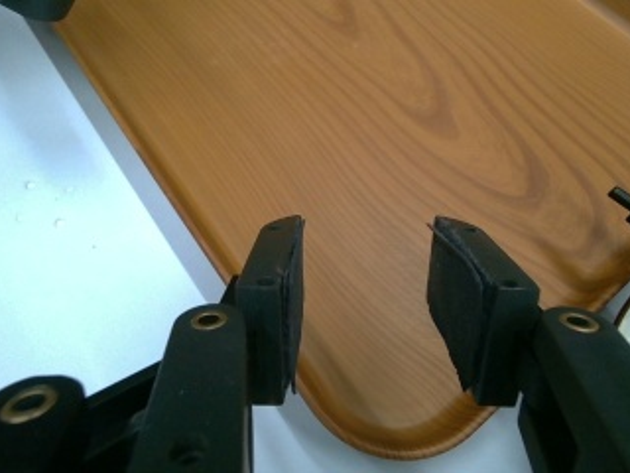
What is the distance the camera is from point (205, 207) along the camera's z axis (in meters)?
0.167

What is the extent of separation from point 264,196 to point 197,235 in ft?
0.107

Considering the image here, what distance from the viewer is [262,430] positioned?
136mm

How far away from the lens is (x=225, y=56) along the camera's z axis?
204 mm

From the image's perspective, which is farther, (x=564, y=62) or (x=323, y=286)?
(x=564, y=62)

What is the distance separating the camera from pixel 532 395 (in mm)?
69

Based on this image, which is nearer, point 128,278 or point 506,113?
point 128,278

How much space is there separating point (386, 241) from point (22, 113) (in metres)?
0.163

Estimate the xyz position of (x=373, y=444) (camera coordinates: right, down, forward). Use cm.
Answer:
(1.8, 6.3, 12.8)

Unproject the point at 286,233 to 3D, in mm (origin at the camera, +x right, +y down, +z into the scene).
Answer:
(-6, -1, 93)

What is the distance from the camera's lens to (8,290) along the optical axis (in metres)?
0.153

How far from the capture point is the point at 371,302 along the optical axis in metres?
0.154

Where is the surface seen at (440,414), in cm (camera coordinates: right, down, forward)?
(4.1, 5.8, 13.7)

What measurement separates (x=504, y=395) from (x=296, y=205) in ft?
0.362

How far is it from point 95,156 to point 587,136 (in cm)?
21.8

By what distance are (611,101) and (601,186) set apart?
55mm

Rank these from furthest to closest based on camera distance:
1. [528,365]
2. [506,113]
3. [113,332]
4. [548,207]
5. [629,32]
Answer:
[629,32] → [506,113] → [548,207] → [113,332] → [528,365]

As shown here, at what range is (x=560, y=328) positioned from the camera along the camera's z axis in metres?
0.066

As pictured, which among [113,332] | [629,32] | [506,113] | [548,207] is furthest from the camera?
[629,32]

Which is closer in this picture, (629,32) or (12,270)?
(12,270)

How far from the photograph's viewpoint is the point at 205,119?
187mm

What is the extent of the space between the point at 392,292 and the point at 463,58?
5.24 inches

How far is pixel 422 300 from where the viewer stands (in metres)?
0.155
